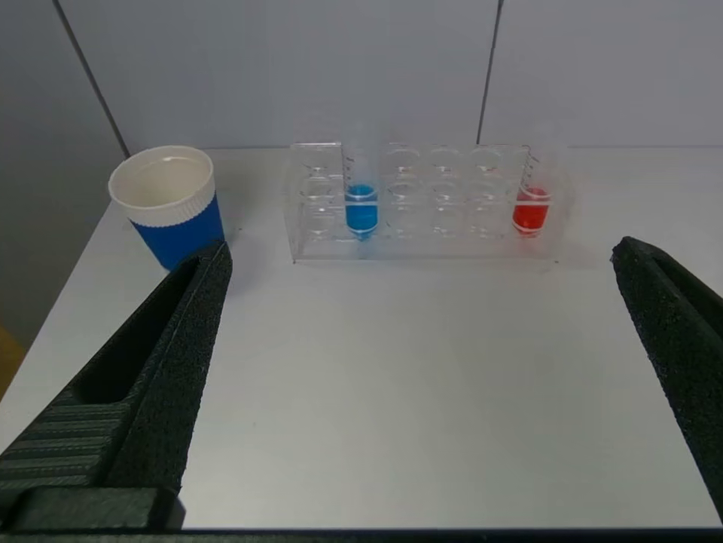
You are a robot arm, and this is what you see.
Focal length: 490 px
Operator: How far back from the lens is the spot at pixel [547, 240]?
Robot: 0.463 m
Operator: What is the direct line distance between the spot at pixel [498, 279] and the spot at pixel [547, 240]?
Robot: 0.074 m
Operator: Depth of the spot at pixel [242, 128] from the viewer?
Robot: 0.547 m
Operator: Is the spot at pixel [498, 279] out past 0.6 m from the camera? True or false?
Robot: False
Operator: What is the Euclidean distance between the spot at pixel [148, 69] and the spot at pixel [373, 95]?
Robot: 0.229 m
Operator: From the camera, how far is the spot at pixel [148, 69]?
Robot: 0.499 m
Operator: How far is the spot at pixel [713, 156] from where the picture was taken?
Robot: 0.549 m
